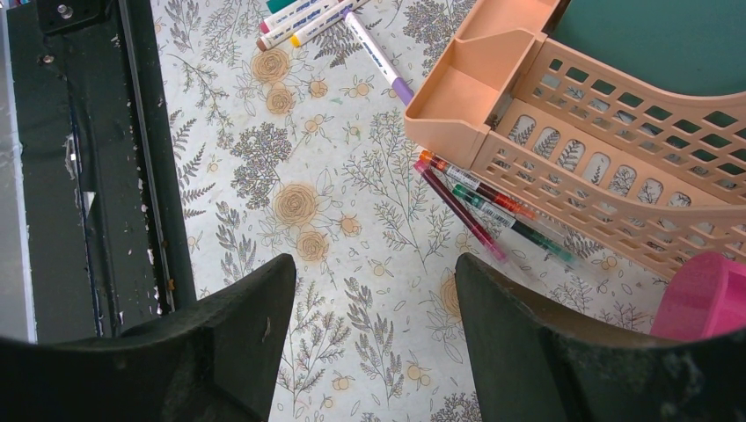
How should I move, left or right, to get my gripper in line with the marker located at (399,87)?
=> right
